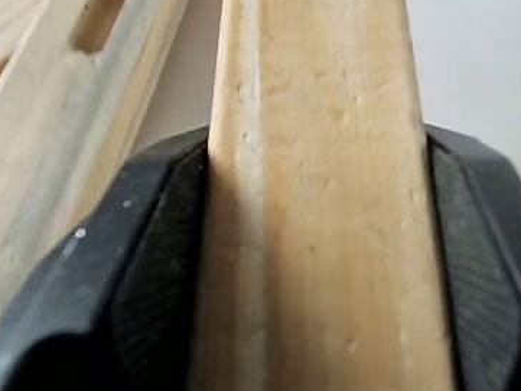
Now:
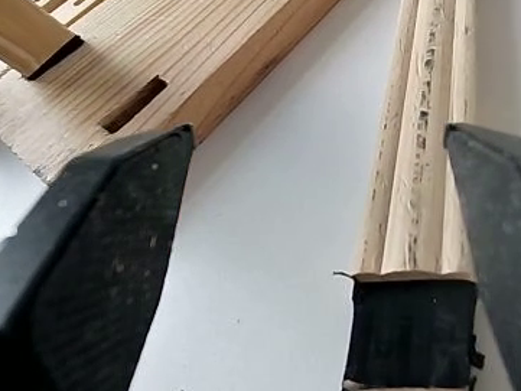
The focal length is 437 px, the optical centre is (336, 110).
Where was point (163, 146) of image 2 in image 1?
on the gripper
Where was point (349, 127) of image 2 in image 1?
hidden
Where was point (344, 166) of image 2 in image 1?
hidden
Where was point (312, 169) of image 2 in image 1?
hidden
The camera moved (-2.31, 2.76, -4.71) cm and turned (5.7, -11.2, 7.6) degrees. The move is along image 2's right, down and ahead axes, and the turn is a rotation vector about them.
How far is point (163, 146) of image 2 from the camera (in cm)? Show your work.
Match in image 1: it moves with the camera, so can't triangulate
Depth ≈ 8.6 cm
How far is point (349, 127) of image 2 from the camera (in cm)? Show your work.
Match in image 1: hidden, so can't triangulate
Depth ≈ 18.4 cm
